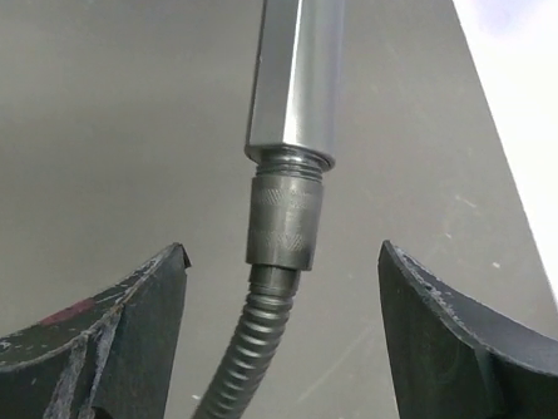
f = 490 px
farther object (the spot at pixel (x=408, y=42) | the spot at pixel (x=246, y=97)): the spot at pixel (x=408, y=42)
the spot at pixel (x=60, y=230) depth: 0.277 m
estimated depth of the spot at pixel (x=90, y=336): 0.083 m
